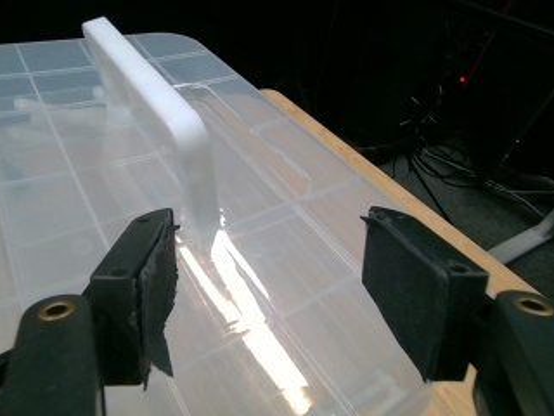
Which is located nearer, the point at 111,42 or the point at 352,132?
the point at 111,42

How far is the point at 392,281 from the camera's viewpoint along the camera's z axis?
0.302ft

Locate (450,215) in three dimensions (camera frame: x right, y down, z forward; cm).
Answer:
(68.9, 3.1, 157.4)

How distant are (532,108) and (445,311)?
6.081 feet

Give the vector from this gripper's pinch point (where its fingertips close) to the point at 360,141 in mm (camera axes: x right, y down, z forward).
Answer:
(382, -312, 1660)

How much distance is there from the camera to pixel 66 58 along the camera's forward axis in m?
0.27

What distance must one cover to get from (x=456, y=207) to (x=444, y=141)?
0.51 m

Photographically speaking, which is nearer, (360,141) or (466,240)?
(466,240)

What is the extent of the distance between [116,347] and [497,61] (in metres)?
2.04

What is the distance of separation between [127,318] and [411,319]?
5.9cm

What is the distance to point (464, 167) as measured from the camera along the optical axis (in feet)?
5.99

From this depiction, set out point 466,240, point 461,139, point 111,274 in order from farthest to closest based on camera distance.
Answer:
point 461,139 → point 466,240 → point 111,274

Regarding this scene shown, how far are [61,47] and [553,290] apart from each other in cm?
160.6

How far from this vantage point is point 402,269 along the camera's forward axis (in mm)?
87

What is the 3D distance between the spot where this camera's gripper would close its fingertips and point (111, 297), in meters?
0.06

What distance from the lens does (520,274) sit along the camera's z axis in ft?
4.60

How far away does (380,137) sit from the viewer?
5.607 feet

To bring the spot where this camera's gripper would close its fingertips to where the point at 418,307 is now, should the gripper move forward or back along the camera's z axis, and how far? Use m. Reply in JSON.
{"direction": "back", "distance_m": 0.031}

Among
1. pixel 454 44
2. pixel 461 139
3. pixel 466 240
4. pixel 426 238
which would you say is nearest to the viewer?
pixel 426 238

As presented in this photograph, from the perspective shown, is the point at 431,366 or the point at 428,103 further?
the point at 428,103

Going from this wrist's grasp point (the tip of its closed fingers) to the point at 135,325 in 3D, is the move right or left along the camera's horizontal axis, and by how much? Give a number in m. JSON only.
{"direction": "left", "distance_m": 0.023}

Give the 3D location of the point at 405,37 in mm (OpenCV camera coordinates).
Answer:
(478, -639, 1456)

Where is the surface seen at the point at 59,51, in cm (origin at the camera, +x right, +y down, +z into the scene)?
(-16.5, -11.9, 27.0)

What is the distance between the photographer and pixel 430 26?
1397mm

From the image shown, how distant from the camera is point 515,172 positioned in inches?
73.83

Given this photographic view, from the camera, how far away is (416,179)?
172.3 centimetres

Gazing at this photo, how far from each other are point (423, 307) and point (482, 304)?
11 millimetres
